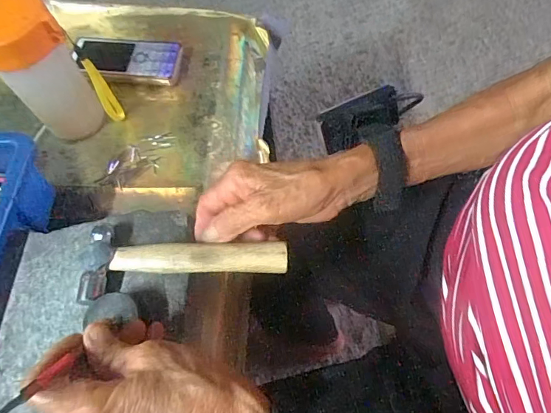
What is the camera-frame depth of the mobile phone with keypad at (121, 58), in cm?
47.1
